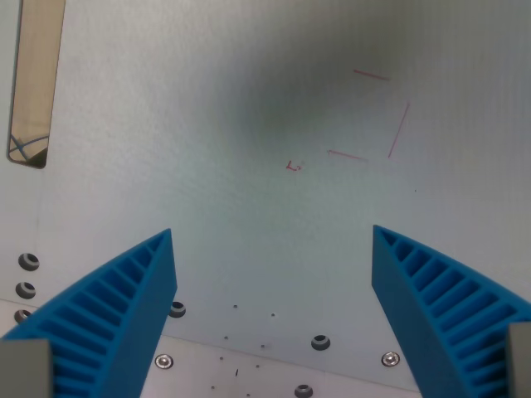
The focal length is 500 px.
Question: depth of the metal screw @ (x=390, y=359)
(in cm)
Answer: ~49.0 cm

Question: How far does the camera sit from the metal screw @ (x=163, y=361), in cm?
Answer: ~48.9 cm

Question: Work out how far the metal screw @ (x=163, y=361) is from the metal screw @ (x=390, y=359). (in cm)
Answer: ~21.9 cm

